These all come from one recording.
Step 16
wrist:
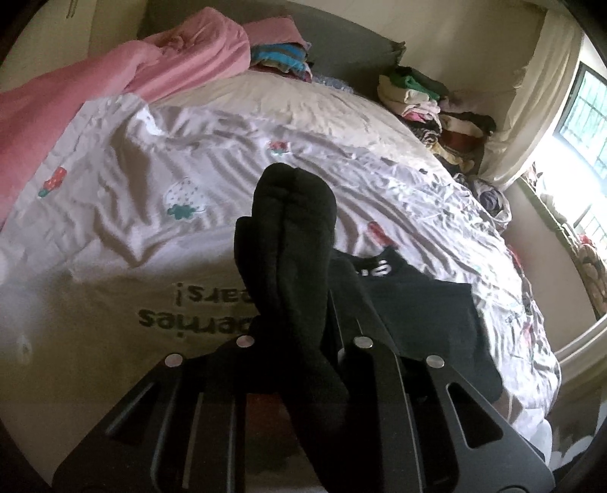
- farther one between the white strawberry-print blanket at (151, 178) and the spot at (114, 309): the white strawberry-print blanket at (151, 178)
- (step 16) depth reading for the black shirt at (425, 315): 26.3 cm
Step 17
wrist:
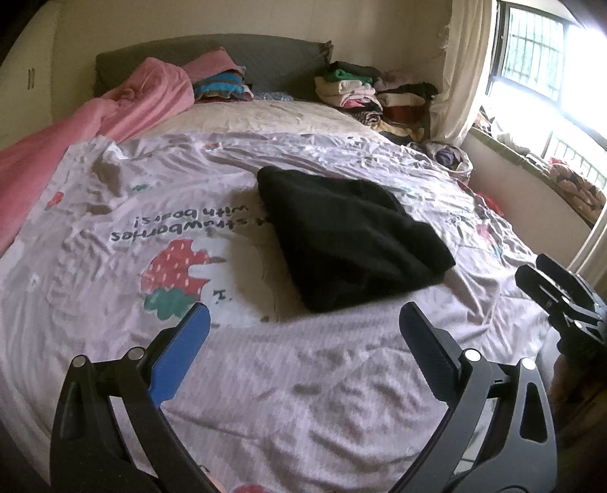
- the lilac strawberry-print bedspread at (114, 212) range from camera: 27.4 cm
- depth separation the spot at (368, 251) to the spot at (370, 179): 28.8 cm
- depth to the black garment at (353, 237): 23.8 cm
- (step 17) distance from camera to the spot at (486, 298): 25.7 cm
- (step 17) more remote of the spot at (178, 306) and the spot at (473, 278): the spot at (473, 278)
